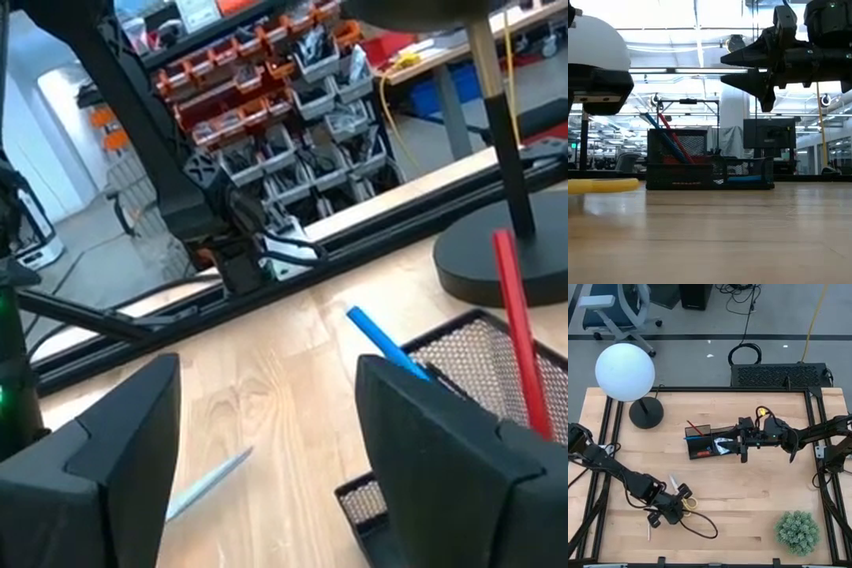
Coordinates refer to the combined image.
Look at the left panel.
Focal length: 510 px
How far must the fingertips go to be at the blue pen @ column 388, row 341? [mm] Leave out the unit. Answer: 144
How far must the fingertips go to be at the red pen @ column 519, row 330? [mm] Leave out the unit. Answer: 154
